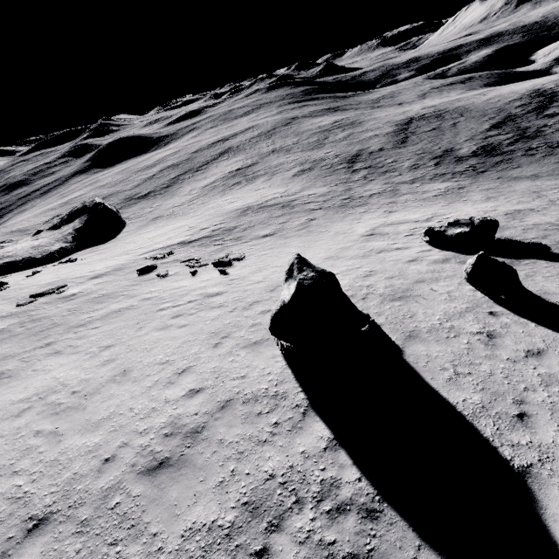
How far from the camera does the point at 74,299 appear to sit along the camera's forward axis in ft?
53.6

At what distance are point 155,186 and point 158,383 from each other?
6726 centimetres

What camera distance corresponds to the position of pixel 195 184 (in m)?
56.7

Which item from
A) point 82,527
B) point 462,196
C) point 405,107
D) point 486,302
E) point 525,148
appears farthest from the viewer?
point 405,107

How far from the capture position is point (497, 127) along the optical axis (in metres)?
37.5

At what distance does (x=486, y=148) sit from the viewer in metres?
33.4

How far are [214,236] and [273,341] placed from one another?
1790cm

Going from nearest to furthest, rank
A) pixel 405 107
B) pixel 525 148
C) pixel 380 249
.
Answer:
pixel 380 249
pixel 525 148
pixel 405 107

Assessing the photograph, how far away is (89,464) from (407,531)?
676 centimetres

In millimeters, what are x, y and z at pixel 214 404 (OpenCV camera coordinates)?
(-1716, 3305, 7371)

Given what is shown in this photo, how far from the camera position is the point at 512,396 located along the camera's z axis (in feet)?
21.0

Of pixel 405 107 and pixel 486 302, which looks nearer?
pixel 486 302

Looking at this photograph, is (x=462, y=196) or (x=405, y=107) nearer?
(x=462, y=196)

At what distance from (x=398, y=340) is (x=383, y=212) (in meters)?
17.3

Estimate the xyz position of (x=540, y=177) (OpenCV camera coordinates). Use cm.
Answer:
(2436, -951, 2611)

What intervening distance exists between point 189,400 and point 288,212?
2187cm

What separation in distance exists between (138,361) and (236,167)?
54149mm

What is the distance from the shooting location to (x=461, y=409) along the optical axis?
20.7ft

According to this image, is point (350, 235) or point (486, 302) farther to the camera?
point (350, 235)

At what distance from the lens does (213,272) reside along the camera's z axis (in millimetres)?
16859

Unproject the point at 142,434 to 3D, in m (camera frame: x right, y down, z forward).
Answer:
(-3.38, 3.84, 6.92)

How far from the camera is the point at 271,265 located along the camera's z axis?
16.4 m

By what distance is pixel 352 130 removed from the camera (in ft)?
176
